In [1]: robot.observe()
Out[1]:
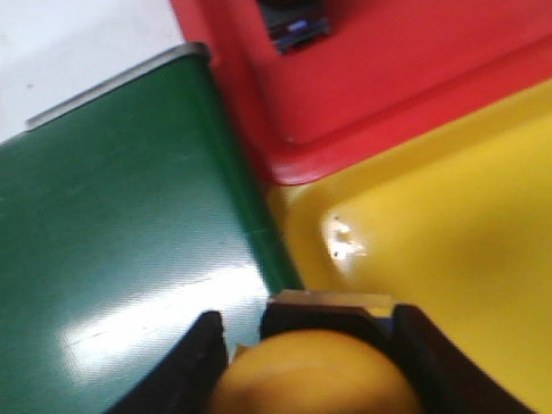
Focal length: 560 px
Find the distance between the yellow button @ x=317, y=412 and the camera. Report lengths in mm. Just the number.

83

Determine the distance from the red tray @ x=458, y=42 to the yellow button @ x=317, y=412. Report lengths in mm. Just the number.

241

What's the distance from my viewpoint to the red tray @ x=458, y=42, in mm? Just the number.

278

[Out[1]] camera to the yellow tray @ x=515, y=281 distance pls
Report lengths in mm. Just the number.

268

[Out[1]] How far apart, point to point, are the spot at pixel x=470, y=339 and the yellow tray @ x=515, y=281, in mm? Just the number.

36

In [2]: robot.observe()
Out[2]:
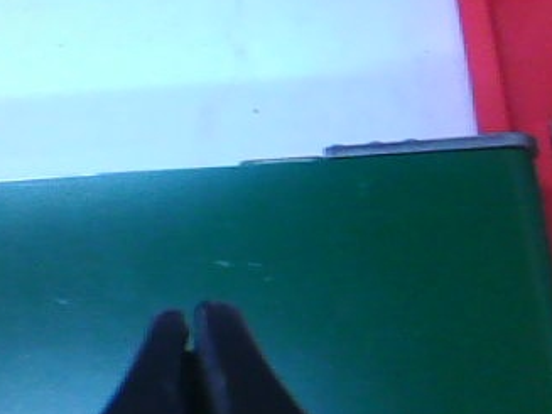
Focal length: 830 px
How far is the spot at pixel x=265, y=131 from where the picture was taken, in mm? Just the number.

398

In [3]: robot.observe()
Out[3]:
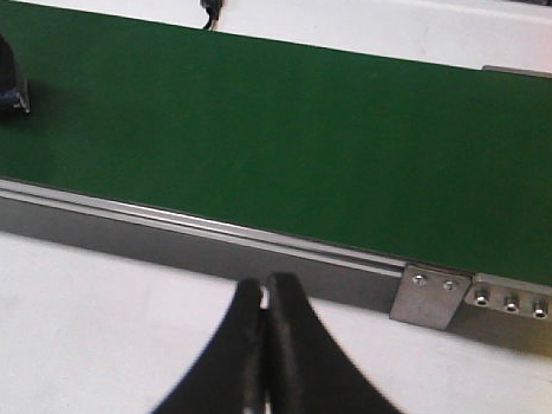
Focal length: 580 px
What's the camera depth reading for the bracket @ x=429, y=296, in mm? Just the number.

321

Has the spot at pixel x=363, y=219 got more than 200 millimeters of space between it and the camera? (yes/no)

yes

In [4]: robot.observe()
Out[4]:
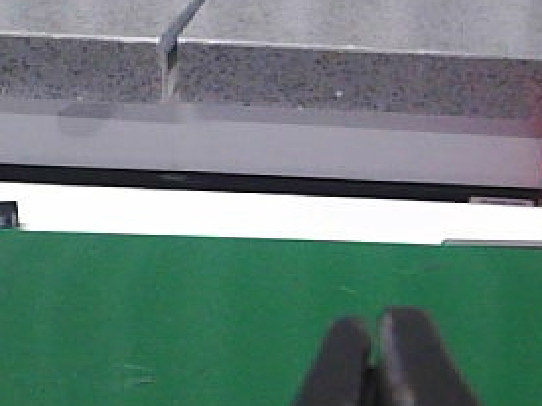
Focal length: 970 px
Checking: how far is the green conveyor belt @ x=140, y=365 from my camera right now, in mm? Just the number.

323

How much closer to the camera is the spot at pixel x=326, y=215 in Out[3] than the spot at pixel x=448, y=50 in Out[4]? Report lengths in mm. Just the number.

199

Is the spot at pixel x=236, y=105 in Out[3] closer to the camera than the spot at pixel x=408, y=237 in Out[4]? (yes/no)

yes

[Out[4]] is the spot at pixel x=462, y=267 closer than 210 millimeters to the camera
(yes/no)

no

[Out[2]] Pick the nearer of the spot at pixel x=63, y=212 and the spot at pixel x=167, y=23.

spot at pixel x=63, y=212

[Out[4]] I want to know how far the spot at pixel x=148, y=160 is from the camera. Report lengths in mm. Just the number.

584

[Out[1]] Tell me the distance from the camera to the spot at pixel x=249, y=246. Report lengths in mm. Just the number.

224

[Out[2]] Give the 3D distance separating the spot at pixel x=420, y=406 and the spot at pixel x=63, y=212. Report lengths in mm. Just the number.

146

